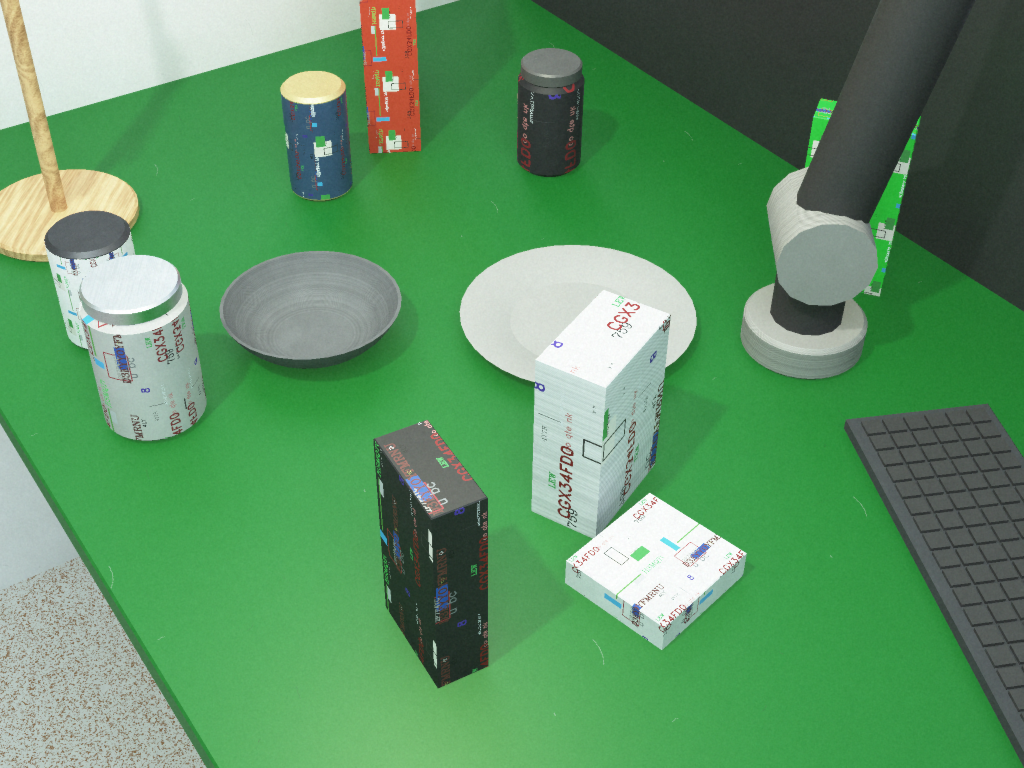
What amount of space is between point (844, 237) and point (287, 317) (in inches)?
20.22

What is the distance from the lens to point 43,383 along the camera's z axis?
122.8 cm

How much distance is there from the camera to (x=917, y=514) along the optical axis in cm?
109.2

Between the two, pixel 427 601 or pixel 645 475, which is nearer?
pixel 427 601

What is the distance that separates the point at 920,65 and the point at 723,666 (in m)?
0.48

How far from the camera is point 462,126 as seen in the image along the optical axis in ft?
5.19

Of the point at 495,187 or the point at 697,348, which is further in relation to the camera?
the point at 495,187

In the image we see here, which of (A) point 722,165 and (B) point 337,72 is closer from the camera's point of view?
(A) point 722,165

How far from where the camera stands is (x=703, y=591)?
1.01 metres

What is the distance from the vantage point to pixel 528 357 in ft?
4.10

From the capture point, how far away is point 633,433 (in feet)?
3.53

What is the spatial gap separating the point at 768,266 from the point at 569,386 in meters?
0.44

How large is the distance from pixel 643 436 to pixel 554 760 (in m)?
0.28

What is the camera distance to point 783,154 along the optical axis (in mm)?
1529

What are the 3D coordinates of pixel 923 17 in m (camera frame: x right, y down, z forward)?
(0.309, -0.276, 1.037)

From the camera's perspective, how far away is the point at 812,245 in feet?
3.79

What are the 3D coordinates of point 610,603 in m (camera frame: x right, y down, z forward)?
(0.073, 0.163, 1.022)
